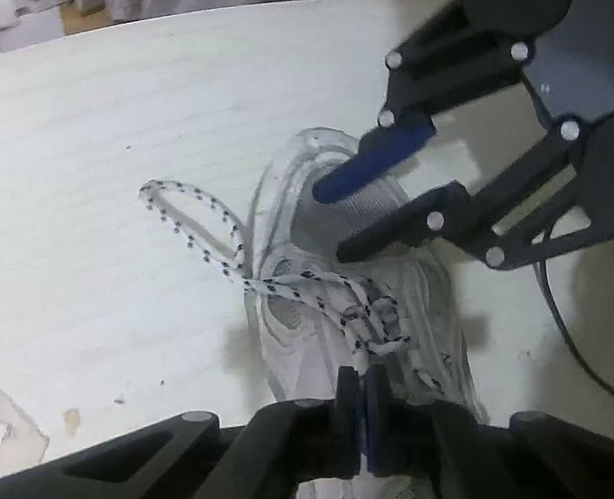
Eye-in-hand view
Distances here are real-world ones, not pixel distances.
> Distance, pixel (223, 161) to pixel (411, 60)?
11.8 cm
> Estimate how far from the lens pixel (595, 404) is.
30.0 cm
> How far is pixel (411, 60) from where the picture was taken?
20.8 cm
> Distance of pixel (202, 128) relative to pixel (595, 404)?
30.8 cm
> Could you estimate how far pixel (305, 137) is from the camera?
24.9 cm
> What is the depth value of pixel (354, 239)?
21.6 cm
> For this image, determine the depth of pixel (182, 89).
28.3 cm
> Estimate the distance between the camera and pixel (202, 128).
27.9 cm
